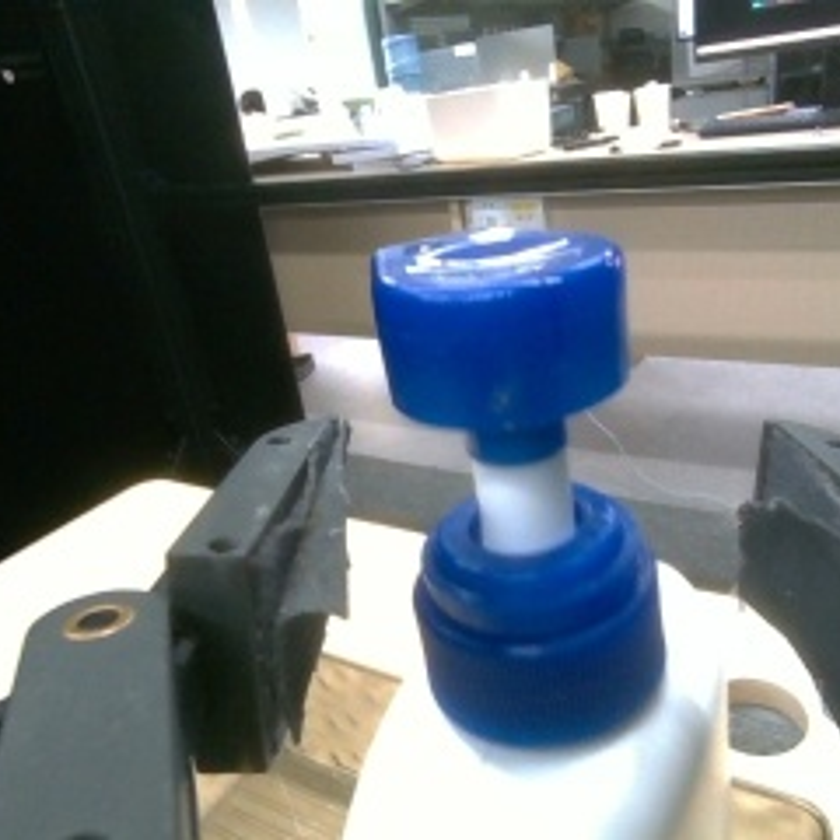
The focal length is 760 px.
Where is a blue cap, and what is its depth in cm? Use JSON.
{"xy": [544, 638], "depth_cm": 9.9}
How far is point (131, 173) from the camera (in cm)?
133.2
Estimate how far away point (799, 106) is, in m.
1.676
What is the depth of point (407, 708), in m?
0.118
